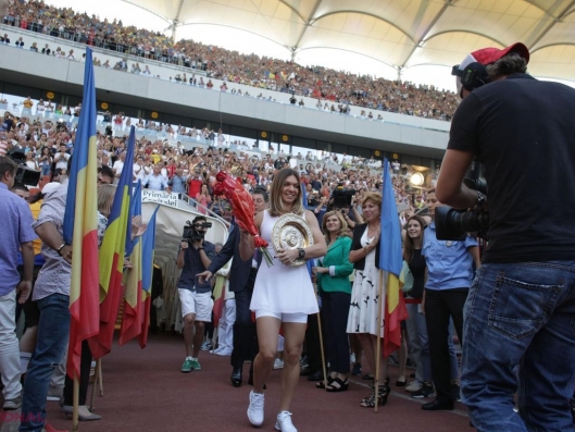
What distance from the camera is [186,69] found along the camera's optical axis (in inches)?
1289

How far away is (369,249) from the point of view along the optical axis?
541 cm

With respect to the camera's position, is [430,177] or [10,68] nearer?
[10,68]

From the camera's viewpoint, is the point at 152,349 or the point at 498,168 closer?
the point at 498,168

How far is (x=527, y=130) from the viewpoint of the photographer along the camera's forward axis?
1.97 meters

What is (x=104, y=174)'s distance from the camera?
5.46 meters

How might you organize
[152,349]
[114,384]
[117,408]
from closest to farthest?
[117,408] → [114,384] → [152,349]

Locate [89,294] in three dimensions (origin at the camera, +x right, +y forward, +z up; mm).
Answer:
(-1304, 3299, -516)

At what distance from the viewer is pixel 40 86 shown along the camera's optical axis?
29786mm

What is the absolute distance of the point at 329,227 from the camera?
6.51m

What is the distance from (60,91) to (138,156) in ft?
57.0

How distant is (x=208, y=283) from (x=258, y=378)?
3.45 meters

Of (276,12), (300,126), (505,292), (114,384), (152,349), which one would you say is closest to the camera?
(505,292)

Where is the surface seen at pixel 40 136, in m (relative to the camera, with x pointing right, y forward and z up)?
(-8.83, 17.86, 2.84)

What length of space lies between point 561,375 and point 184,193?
14.3 meters

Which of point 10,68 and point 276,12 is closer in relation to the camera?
point 10,68

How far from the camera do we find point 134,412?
415 cm

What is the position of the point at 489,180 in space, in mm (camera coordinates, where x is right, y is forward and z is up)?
(817, 2072, 145)

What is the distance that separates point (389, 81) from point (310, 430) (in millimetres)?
42640

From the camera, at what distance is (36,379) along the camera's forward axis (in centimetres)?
314

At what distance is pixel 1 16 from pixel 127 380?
16.4ft

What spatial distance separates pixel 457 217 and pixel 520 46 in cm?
83

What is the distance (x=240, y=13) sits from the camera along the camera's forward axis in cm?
4094
